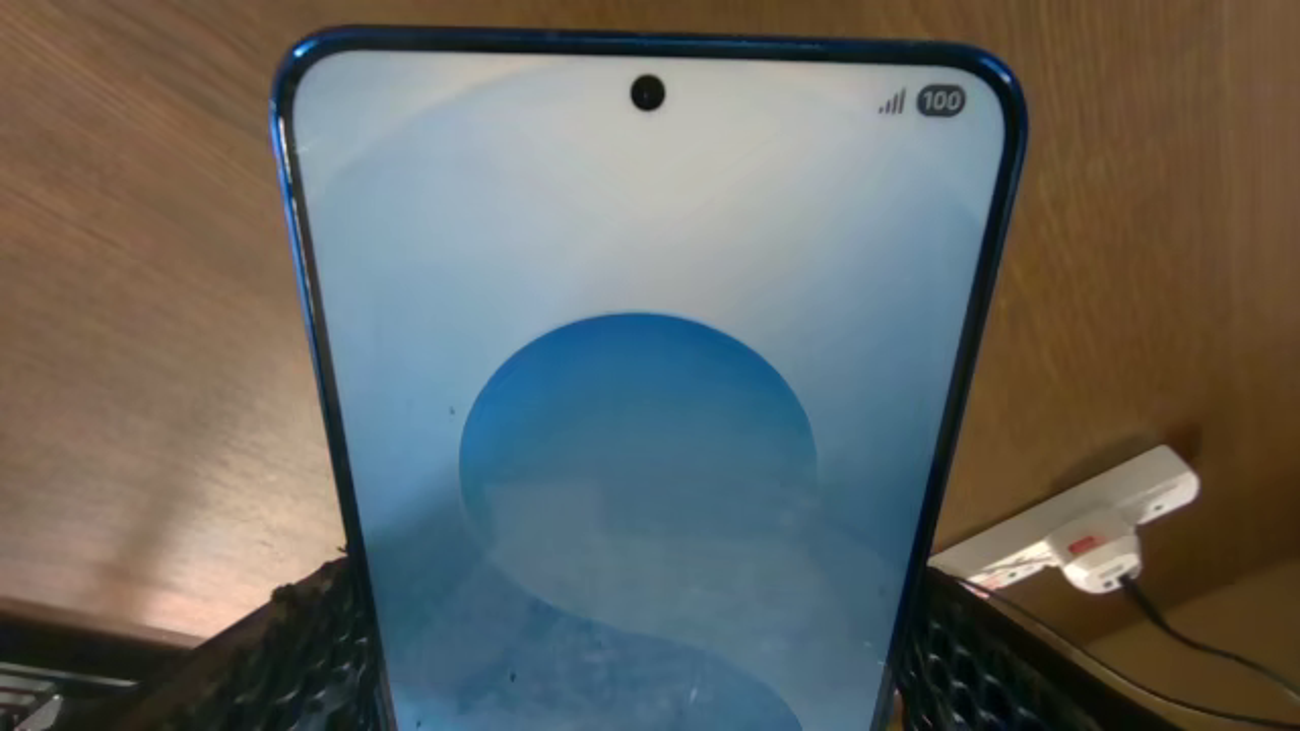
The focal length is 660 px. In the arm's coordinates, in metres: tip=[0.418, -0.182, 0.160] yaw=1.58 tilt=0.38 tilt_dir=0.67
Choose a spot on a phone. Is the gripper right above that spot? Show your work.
Phone: pixel (646, 236)
Spot straight below the gripper: (643, 600)
Error right in the picture ≈ 0.003 m
Error up in the picture ≈ 0.052 m
Picture right, in the arm's axes = (cos(yaw), sin(yaw)) = (cos(1.58), sin(1.58)) = (-0.009, 1.000)
Picture up, in the arm's axes = (-sin(yaw), cos(yaw)) = (-1.000, -0.009)
Move = error right × picture right + error up × picture up = 0.003 × (-0.009, 1.000) + 0.052 × (-1.000, -0.009) = (-0.052, 0.003) m
New position = tip + move = (0.418, -0.182) + (-0.052, 0.003) = (0.366, -0.179) m
Length of the move = √((-0.052)² + 0.003²) = 0.052 m
Lined up (within 0.02 m)? 0.052 ≥ 0.02, so no
